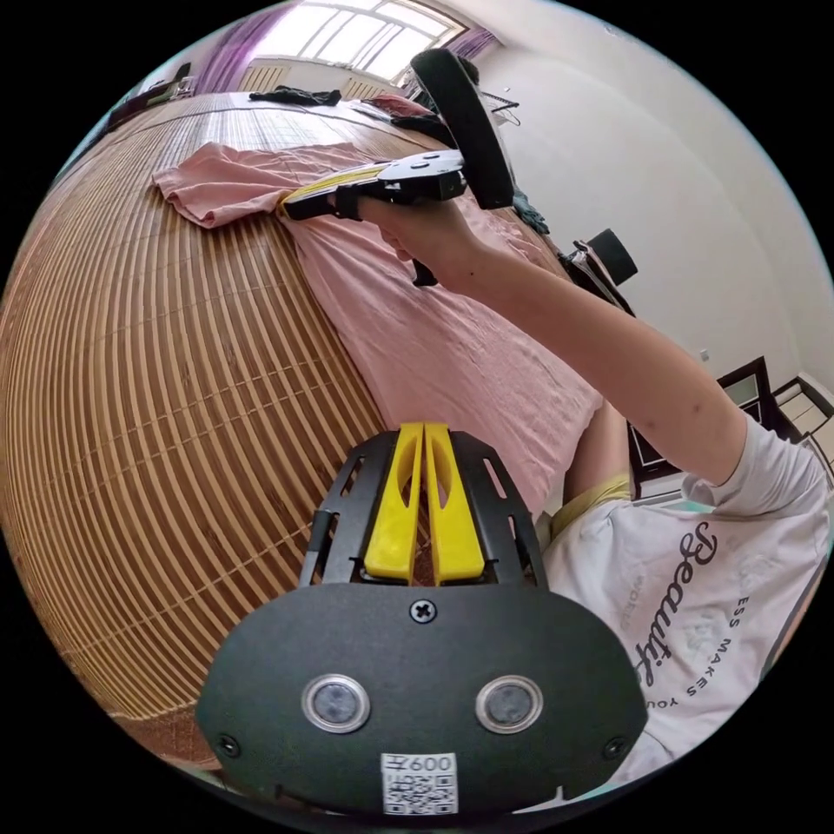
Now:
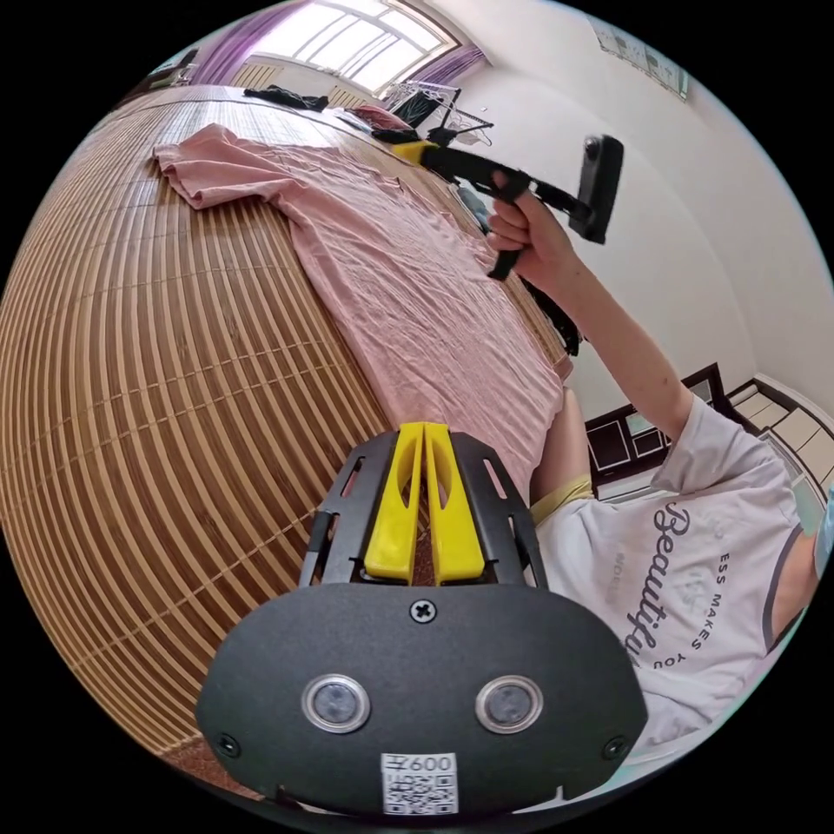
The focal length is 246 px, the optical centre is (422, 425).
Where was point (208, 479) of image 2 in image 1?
[211, 499]
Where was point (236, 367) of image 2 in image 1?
[234, 393]
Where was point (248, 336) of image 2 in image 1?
[246, 362]
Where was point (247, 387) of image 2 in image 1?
[244, 412]
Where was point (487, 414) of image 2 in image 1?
[508, 423]
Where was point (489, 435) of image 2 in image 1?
[508, 444]
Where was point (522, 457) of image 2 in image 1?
[545, 465]
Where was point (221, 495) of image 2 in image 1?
[222, 512]
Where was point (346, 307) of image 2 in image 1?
[350, 319]
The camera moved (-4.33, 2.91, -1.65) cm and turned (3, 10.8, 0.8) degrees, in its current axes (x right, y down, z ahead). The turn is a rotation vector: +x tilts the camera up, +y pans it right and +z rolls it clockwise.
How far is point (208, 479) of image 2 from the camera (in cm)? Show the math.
Same point in image 1: (211, 499)
Lens distortion: too large to triangulate
Depth ≈ 12.1 cm
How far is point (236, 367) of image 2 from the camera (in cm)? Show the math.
Same point in image 1: (234, 393)
Lens distortion: too large to triangulate
Depth ≈ 15.7 cm
